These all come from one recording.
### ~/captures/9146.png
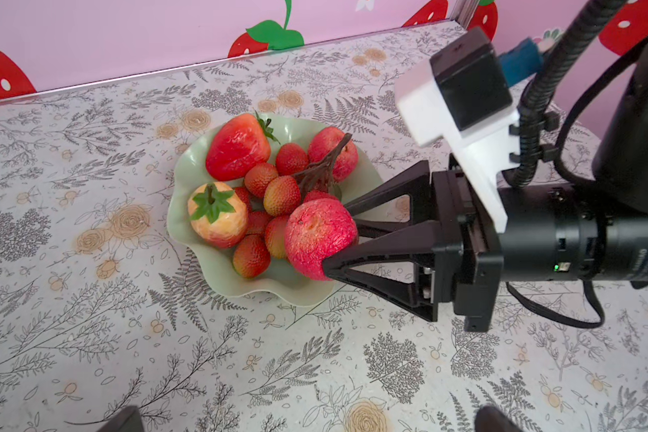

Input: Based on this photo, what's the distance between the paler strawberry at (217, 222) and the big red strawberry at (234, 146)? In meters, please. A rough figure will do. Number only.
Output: 0.09
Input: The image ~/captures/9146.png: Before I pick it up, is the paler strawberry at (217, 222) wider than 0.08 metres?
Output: no
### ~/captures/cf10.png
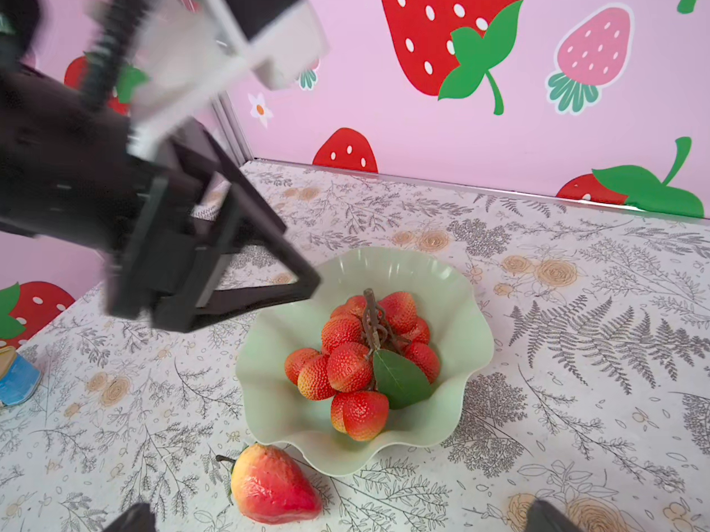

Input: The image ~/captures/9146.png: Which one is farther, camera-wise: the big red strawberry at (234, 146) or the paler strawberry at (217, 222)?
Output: big red strawberry
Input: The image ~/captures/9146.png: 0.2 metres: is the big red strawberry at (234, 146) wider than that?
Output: no
